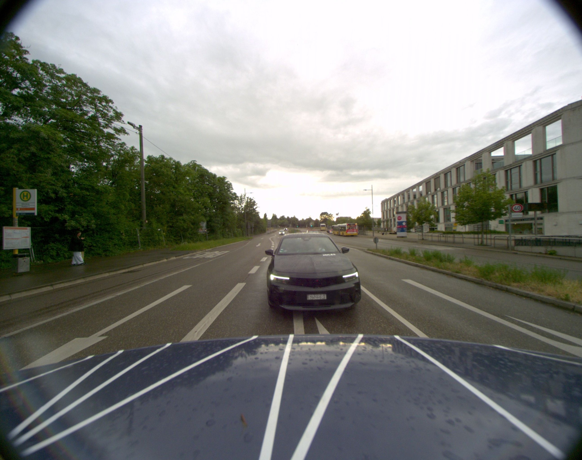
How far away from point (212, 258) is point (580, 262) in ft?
65.5

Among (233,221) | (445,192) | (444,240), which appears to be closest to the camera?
(444,240)

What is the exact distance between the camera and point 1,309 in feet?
17.4

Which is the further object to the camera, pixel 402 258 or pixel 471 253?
pixel 471 253

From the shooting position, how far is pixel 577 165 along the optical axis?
75.8ft

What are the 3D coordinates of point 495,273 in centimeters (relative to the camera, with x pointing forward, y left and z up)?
(560, -556, -113)

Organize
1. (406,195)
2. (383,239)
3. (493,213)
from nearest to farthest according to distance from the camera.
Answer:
(493,213)
(383,239)
(406,195)

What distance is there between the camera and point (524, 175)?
28.8 meters

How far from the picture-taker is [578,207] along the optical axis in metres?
23.2

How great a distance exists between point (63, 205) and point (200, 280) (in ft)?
38.2

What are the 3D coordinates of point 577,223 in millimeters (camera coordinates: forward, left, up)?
(23165, -32383, 948)

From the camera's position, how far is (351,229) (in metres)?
46.1

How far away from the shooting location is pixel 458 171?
4308 centimetres

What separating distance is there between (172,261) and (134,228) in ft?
21.9

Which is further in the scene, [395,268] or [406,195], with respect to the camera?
[406,195]

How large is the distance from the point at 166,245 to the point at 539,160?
4765cm

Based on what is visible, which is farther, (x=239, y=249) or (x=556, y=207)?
(x=556, y=207)

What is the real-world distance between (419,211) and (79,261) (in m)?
30.9

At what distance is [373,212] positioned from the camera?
133ft

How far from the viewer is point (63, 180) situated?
11.3 m

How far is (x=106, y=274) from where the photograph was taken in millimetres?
8576

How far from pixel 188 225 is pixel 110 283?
1751 centimetres

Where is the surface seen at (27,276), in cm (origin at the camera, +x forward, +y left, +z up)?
(843, 1093, -180)
